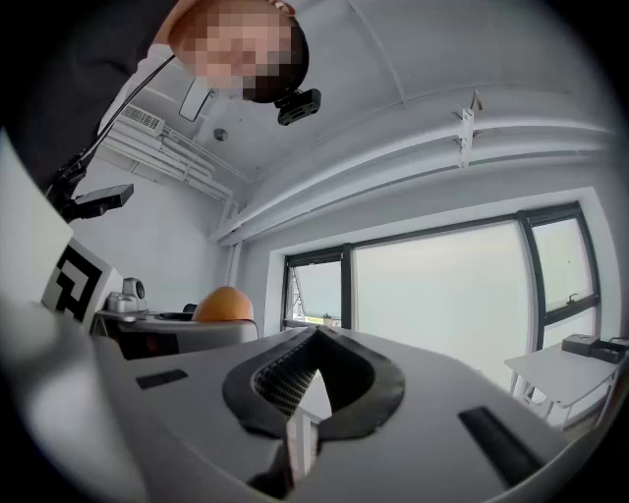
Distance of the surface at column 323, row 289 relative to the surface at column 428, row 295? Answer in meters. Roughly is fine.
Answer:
1.1 metres.
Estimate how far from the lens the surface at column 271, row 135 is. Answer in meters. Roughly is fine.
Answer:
1.6 metres.
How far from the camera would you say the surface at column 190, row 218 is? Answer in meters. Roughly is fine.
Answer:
1.8 metres.
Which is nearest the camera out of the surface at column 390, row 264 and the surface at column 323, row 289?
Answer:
The surface at column 390, row 264.
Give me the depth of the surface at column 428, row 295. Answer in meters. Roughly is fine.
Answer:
1.0 metres.
